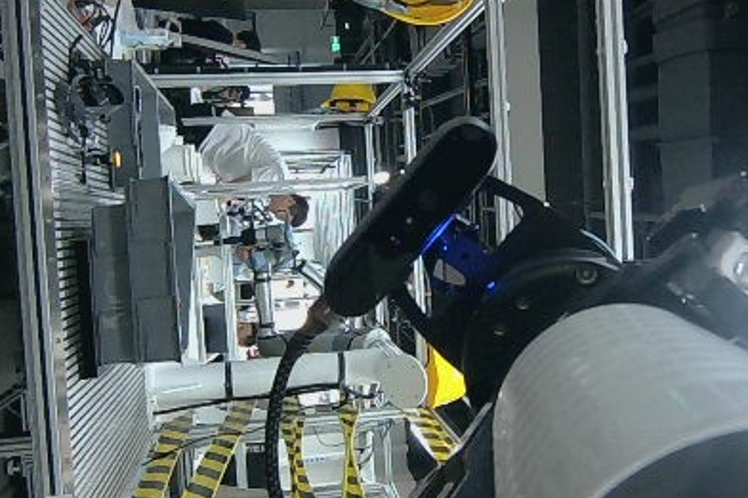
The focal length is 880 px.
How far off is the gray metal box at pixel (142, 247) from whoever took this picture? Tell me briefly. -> Its depth is about 187.2 cm.
